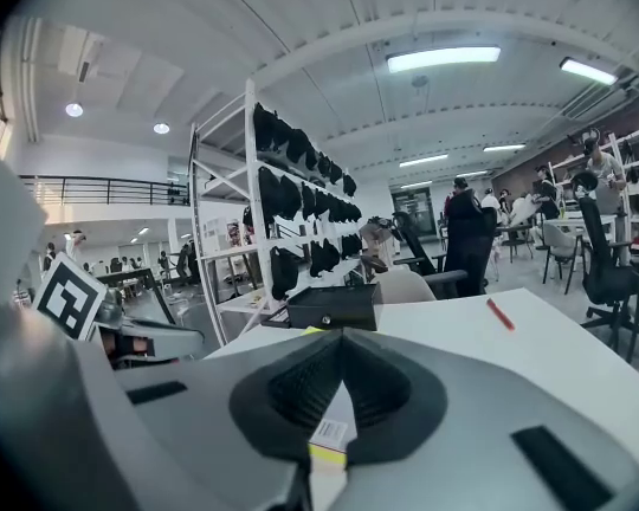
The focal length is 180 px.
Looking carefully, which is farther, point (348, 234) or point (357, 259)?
point (357, 259)

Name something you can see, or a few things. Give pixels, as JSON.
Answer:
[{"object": "book", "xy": [330, 431]}]

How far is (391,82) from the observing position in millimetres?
1523

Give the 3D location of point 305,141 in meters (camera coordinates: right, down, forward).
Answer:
(-0.110, -0.783, 1.095)

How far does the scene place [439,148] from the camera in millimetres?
3150

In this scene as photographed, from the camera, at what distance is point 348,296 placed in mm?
464

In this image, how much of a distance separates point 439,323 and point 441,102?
325.1cm

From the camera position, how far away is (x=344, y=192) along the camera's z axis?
2.16 metres

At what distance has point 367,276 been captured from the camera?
2397mm

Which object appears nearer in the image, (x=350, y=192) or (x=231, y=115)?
(x=231, y=115)

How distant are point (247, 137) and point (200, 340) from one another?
3.043ft

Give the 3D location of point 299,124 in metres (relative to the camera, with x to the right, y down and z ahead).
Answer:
(-0.353, -2.030, 2.391)

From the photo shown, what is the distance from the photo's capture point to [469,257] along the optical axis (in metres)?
0.81

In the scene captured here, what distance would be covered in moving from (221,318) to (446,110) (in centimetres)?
391.1

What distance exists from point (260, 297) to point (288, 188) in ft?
2.14

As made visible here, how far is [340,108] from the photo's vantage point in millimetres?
2067

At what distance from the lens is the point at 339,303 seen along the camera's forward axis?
430 millimetres

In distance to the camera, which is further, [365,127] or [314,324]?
[365,127]
